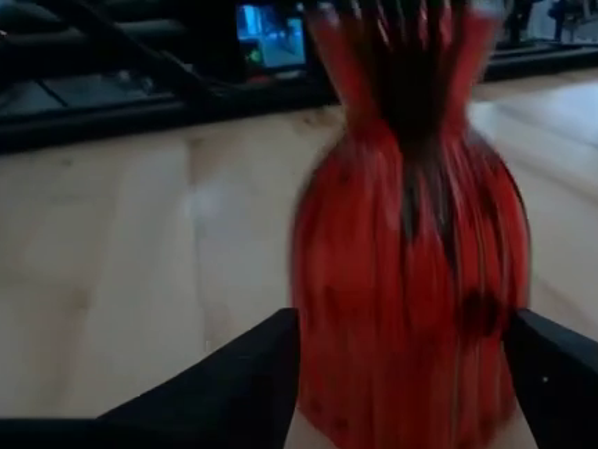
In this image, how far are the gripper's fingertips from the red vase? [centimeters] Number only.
2.5
